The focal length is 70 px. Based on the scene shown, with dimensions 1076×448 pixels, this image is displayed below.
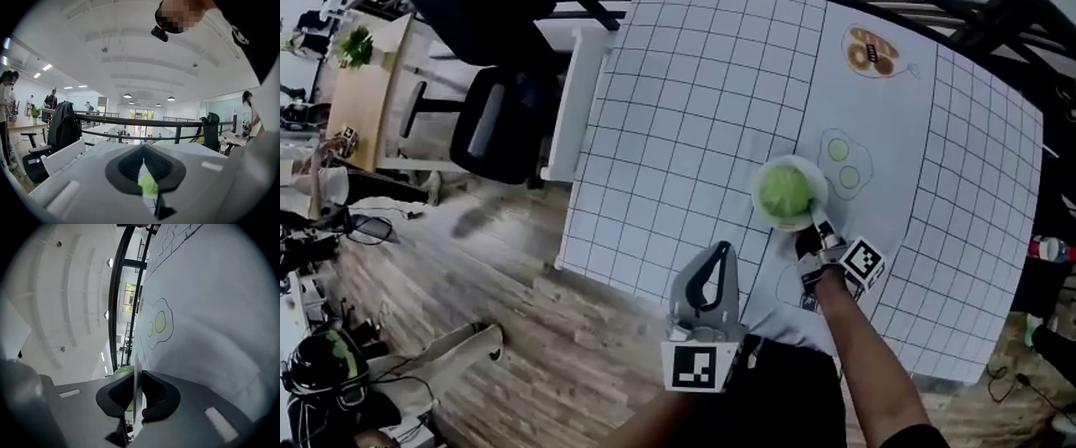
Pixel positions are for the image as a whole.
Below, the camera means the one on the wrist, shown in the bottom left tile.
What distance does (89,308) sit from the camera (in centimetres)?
301.5

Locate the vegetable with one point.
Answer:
(123,370)

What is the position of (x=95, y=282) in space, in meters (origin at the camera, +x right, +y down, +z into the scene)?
(-2.552, -3.153, 2.688)

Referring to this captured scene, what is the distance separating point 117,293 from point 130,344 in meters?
0.547

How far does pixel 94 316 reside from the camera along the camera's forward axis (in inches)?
142.02

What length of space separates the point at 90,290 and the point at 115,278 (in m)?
3.929

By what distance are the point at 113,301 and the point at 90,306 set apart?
12.803 feet

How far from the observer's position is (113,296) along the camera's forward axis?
488 millimetres

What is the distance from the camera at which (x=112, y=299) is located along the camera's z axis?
0.500 meters

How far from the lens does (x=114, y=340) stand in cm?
70.2

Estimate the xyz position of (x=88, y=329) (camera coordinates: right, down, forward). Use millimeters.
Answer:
(-3061, -469, 3290)

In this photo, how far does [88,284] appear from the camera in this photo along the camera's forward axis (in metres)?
2.314

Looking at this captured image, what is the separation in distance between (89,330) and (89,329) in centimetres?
7.5

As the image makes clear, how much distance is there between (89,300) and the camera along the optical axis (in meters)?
2.842

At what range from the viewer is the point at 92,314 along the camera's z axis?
340.5cm
